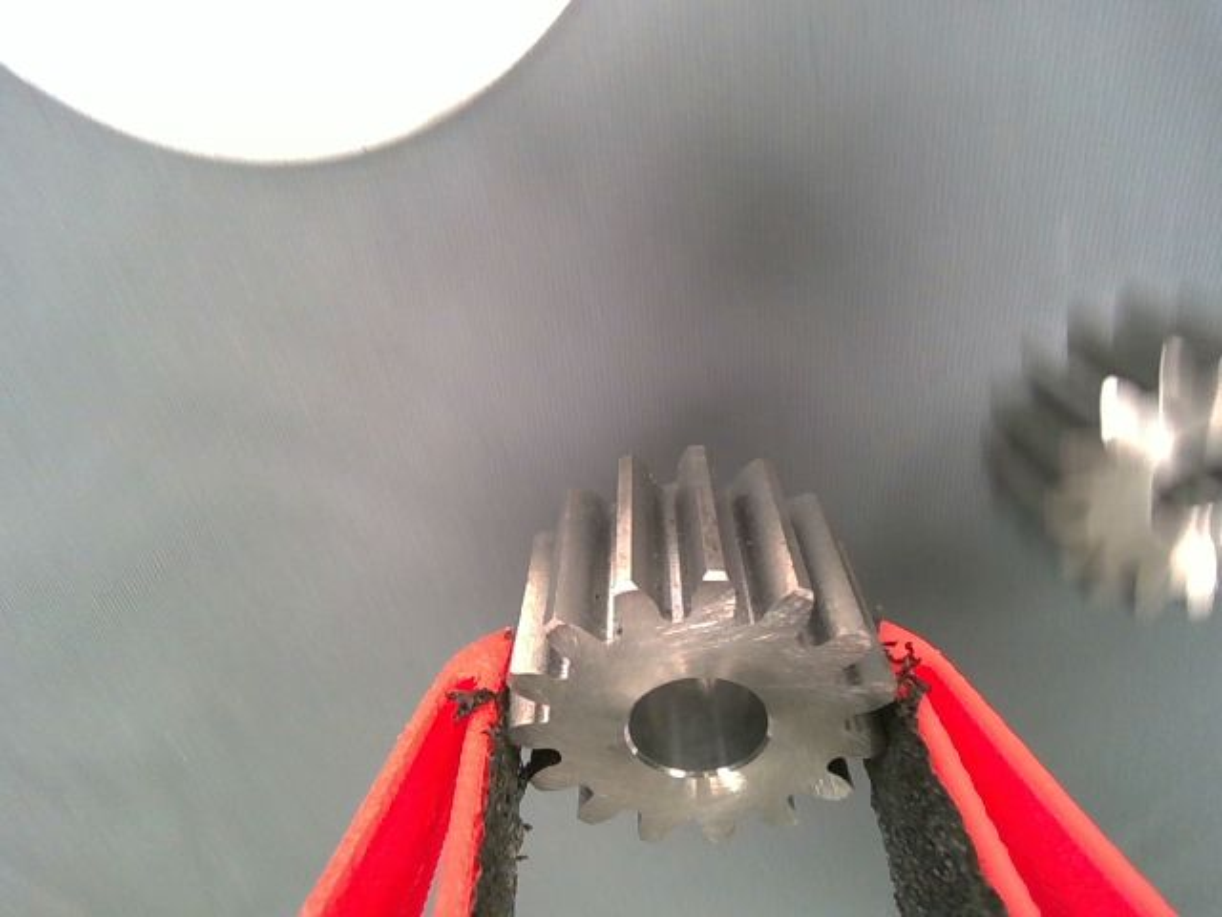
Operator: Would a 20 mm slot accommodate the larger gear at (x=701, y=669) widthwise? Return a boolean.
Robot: False
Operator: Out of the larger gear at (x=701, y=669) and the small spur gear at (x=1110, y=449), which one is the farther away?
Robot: The small spur gear
